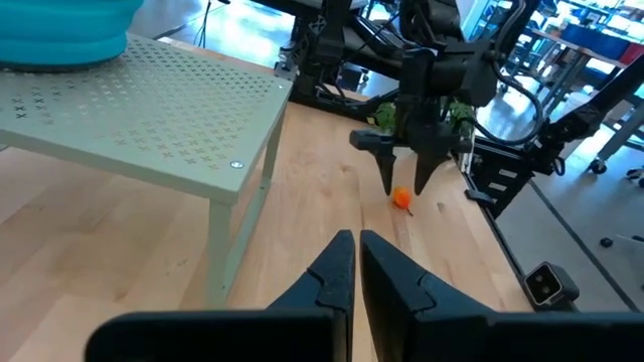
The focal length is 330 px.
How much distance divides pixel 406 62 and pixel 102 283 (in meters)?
0.441

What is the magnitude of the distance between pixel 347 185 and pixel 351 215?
0.074m

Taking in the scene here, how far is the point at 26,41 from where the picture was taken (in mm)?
236

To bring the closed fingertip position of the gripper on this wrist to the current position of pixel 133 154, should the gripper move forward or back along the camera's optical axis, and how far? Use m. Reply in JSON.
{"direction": "forward", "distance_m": 0.104}

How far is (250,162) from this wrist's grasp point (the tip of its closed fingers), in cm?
15.1

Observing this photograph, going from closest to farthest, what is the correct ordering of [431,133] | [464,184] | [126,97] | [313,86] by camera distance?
1. [126,97]
2. [431,133]
3. [464,184]
4. [313,86]

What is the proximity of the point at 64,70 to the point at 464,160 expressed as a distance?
0.687 meters

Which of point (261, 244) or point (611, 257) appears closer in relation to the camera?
point (261, 244)

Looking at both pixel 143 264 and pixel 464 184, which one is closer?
pixel 143 264

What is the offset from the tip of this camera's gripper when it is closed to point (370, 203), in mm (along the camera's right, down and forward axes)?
(62, 11, 401)

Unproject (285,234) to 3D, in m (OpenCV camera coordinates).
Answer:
(-0.049, 0.063, 0.409)

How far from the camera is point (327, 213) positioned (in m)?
0.464

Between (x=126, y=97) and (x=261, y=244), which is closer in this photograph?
(x=126, y=97)

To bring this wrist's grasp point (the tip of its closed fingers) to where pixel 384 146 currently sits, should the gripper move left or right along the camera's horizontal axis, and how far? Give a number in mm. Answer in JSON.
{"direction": "right", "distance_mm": 77}

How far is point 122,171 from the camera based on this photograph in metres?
0.209

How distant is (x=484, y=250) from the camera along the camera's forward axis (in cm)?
49.3

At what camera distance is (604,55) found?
3.354 meters

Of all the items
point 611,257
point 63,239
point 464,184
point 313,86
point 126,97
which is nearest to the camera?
point 126,97

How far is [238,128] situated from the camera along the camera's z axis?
0.906ft

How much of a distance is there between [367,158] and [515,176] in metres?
0.449

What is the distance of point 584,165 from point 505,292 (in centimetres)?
444.6

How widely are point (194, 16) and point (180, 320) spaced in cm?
454.4

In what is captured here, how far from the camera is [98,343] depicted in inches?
1.43

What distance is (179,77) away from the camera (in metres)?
0.321

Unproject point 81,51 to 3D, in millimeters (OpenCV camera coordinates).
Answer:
(-199, -109, 263)

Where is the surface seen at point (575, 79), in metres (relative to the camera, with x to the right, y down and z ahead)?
(2.830, -1.182, 3.637)

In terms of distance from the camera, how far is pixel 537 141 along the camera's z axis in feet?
2.697
